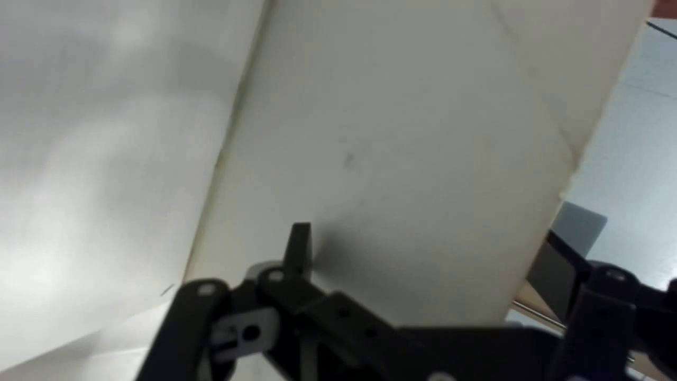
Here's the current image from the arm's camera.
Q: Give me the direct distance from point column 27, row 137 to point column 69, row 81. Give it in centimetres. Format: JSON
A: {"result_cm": 2.3}
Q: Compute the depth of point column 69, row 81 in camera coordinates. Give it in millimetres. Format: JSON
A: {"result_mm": 137}
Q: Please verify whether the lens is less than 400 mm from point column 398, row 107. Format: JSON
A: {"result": true}
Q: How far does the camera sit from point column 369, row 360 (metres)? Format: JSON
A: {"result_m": 0.077}
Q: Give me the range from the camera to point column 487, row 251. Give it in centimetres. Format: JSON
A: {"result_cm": 13.8}
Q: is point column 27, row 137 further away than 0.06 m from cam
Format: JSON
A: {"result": true}
